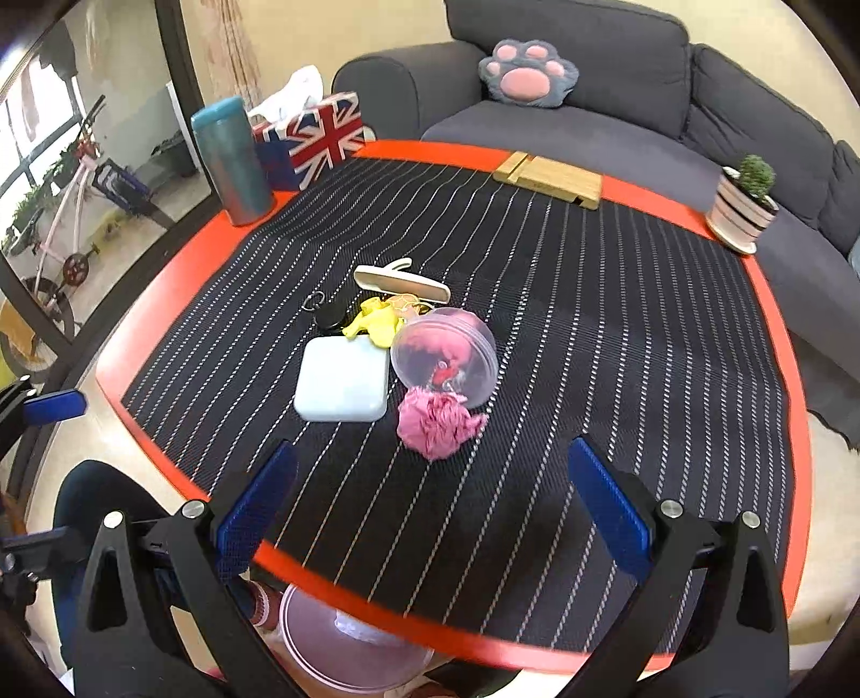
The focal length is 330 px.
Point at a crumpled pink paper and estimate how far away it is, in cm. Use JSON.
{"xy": [437, 422], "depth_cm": 15.7}
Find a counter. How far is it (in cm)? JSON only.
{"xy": [178, 317], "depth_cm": 25.9}
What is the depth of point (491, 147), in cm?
53.8
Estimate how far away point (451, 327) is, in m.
0.159
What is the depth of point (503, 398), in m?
0.197
